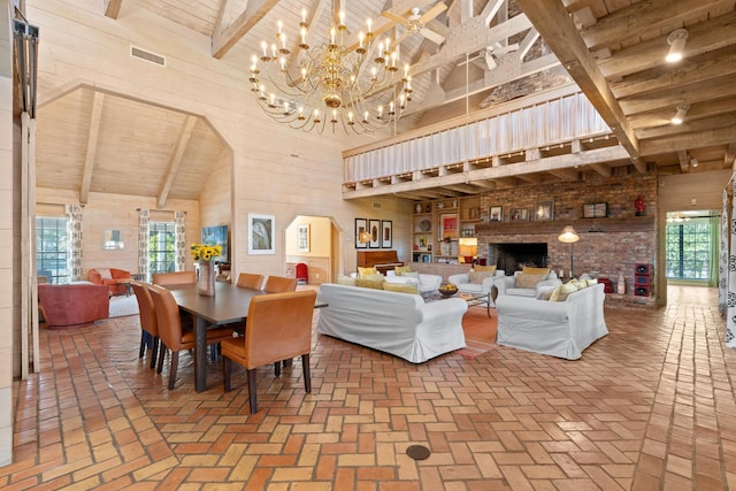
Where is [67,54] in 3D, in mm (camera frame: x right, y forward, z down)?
(-4418, 5012, -2805)

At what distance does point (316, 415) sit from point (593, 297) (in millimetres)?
3697

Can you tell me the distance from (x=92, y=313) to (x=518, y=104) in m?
7.59

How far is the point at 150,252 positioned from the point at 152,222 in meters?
0.86

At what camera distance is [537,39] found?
8453mm

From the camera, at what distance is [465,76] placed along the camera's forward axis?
9.79 meters

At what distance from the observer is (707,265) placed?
9836 millimetres

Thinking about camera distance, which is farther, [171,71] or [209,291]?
[171,71]

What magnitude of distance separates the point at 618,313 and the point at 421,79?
25.0 feet

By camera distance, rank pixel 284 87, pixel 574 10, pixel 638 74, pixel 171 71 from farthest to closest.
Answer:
pixel 284 87 > pixel 171 71 > pixel 638 74 > pixel 574 10

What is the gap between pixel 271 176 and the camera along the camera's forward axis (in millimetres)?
7449

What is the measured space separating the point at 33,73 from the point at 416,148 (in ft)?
19.7

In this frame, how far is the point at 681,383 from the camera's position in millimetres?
3041

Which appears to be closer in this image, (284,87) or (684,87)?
(684,87)

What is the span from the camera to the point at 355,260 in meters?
9.22

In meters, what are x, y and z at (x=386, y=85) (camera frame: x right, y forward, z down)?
(0.34, 6.08, -2.85)

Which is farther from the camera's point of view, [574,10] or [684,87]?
[684,87]

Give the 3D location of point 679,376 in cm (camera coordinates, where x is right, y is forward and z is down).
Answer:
(291, 320, 123)

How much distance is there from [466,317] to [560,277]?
2898mm

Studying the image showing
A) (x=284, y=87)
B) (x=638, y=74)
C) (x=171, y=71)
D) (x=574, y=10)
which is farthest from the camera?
(x=284, y=87)

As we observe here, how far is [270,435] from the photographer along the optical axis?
7.38 ft

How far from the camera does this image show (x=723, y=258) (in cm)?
564

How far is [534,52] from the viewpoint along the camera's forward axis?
877 cm
